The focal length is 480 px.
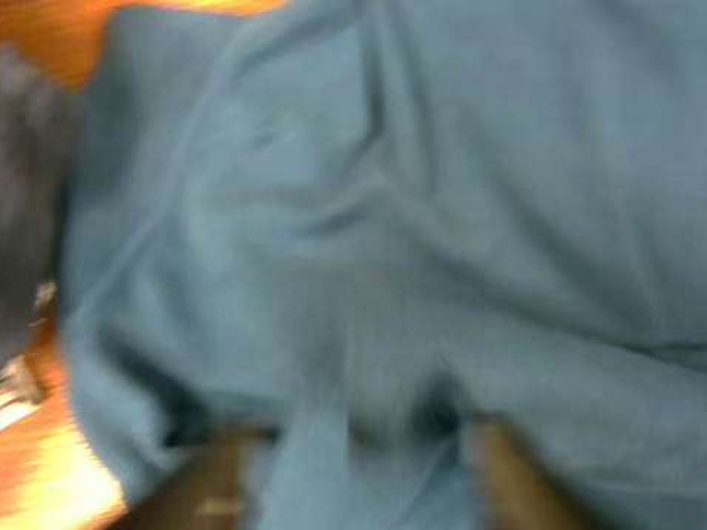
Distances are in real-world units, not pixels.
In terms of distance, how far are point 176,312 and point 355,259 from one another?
83 mm

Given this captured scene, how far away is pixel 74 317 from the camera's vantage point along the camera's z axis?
215 millimetres

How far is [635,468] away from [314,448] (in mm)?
138

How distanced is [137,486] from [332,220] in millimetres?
144

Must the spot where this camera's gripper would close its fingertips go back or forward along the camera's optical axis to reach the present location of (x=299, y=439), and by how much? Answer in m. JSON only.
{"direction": "forward", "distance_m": 0.111}

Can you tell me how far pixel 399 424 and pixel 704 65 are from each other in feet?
0.72

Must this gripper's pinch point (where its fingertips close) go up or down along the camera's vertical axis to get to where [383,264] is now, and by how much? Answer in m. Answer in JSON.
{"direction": "up", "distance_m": 0.034}

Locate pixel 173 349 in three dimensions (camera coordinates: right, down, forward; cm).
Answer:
(-8.0, 3.7, 21.3)

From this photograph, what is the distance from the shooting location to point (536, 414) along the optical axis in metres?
0.20

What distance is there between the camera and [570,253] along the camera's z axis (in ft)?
0.69

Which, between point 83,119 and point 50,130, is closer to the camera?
point 50,130

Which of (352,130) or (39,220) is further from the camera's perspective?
(352,130)

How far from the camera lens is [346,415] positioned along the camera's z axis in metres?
0.20

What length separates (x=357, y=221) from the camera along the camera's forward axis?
0.704ft

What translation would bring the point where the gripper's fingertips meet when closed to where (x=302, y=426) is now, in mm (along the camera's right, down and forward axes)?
(-24, 36, 111)

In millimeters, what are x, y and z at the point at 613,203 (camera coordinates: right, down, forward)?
(118, -28, 213)

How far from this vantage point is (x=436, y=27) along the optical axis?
222 mm

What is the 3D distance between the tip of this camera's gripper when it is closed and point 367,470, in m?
0.12

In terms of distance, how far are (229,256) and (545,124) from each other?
0.514ft

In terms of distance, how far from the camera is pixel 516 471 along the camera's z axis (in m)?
0.07

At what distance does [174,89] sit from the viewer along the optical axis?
222 millimetres

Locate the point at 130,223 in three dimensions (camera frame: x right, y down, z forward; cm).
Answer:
(-10.1, -1.9, 21.8)

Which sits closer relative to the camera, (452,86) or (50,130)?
(50,130)

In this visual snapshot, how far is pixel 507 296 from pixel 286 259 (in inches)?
3.91

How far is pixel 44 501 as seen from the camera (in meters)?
0.21
